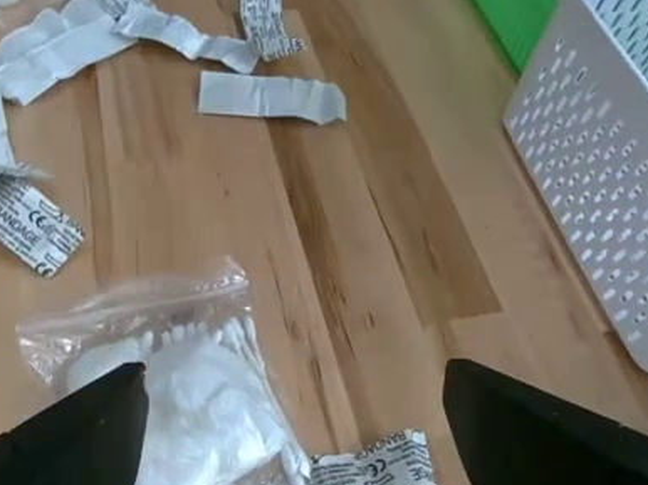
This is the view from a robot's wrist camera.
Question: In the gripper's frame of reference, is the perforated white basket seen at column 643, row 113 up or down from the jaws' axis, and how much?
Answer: 4.5 centimeters up

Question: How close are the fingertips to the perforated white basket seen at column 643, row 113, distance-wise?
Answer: 20.5 centimeters

